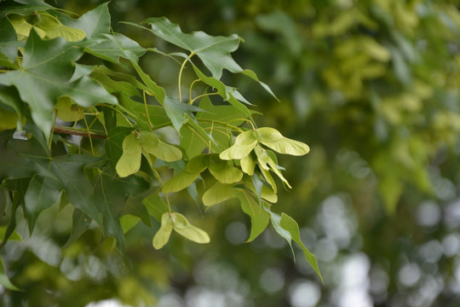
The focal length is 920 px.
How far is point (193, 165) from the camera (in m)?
0.54
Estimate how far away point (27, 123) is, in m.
0.51
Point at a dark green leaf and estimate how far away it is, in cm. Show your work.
Pixel: (200, 45)
Edges: (144, 20), (242, 69)
Size in pixels = sqrt((242 - 144)**2 + (69 - 20)**2) = 110 px
Real size ~ 7.1 cm
Depth = focal length * real size / size in pixels = 920 * 7.1 / 110 = 59.4 cm
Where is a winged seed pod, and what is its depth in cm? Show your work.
Pixel: (265, 140)
Edges: (221, 153), (307, 145)
Size in pixels = sqrt((307 - 221)**2 + (153 - 145)**2) = 86 px
Real size ~ 5.1 cm
Depth = focal length * real size / size in pixels = 920 * 5.1 / 86 = 54.6 cm
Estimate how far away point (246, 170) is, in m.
0.52
